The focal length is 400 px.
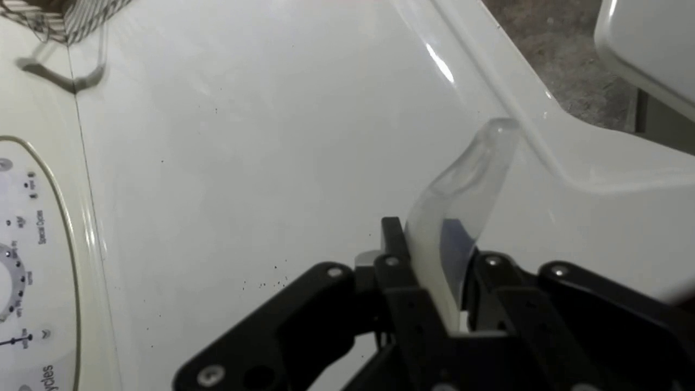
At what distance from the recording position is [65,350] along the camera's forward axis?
39.5 centimetres

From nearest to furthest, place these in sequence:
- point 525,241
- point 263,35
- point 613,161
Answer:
point 525,241, point 613,161, point 263,35

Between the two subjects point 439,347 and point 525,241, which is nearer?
point 439,347

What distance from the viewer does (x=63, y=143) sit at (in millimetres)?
501

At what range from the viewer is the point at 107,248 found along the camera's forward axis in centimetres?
45.5

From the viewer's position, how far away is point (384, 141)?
0.312m

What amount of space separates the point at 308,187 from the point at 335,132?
52mm

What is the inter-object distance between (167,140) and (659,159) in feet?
1.482

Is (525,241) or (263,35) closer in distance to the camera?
(525,241)

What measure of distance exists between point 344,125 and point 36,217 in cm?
36.5

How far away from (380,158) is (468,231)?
0.523 feet

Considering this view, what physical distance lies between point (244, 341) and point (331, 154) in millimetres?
252

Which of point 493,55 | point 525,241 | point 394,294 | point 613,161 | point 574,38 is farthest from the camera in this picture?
point 574,38

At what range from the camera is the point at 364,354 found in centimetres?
28.7

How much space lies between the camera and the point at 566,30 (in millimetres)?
1175

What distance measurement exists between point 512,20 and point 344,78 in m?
1.153

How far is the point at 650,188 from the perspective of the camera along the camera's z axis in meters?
0.266

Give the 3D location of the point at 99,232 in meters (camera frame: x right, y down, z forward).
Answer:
(-0.292, 0.039, 0.465)

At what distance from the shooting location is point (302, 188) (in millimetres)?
342

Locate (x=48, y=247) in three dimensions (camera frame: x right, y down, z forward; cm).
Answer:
(-32.5, 5.3, 42.9)

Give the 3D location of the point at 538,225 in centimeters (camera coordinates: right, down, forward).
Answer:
(12.1, 1.8, 25.7)

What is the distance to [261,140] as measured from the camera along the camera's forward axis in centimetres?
37.5
